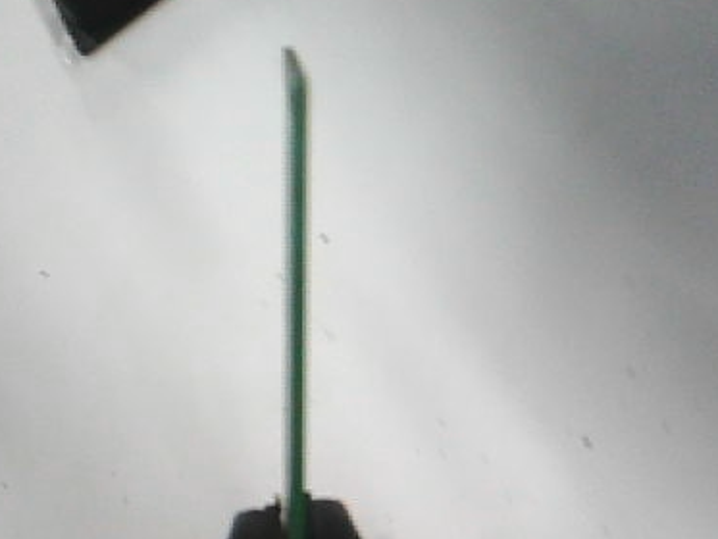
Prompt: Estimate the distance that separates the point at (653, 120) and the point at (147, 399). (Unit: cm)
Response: 15.6 centimeters

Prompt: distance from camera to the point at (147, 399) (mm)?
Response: 269 millimeters

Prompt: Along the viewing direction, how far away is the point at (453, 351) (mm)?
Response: 246 millimeters

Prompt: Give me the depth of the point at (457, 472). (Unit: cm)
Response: 23.5 centimeters

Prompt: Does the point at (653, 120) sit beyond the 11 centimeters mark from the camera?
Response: Yes

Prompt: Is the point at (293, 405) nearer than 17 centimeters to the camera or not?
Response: No

